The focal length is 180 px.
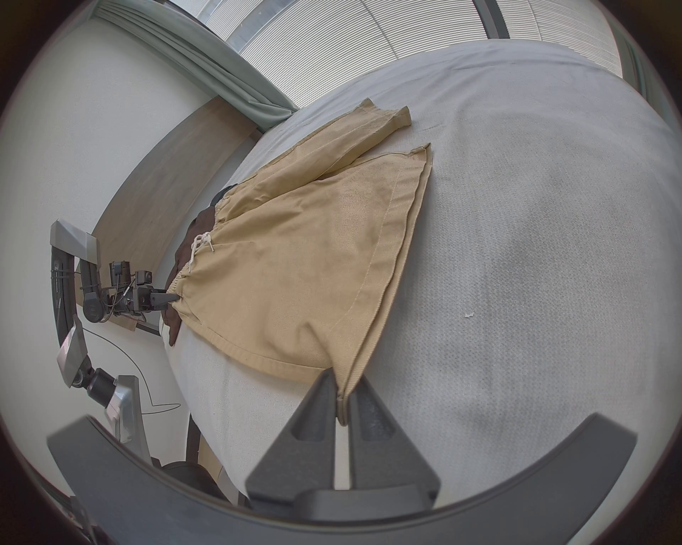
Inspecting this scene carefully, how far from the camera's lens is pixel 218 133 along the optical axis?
0.87m

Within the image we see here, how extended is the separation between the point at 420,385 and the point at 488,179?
6.07 inches

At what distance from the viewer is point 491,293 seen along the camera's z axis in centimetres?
8.5

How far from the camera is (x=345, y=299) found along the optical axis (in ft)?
0.41

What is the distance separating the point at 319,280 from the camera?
0.15 m

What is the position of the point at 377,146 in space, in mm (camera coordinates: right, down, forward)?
(48, -165, 208)

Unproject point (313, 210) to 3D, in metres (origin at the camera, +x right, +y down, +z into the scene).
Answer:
(-0.031, -0.073, 0.206)

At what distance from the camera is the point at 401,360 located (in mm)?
99

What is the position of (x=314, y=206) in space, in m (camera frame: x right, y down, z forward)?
(-0.030, -0.079, 0.209)

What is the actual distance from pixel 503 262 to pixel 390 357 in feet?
0.29

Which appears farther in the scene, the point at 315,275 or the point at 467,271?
the point at 315,275

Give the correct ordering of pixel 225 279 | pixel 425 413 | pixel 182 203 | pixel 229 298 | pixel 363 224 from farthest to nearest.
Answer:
pixel 182 203 > pixel 225 279 > pixel 229 298 > pixel 363 224 > pixel 425 413

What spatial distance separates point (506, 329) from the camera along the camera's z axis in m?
0.07

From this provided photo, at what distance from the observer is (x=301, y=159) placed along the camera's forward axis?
0.23m

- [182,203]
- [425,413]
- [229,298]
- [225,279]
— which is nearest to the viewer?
[425,413]

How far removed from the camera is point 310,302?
14.6 centimetres

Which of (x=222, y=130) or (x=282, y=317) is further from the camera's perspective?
(x=222, y=130)

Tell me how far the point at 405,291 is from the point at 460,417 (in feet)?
0.26

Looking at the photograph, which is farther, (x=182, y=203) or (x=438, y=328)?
(x=182, y=203)

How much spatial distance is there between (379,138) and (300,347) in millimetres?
250

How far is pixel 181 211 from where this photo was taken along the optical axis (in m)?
0.75

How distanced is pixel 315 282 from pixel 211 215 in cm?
53.6

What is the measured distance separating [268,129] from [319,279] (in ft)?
4.74
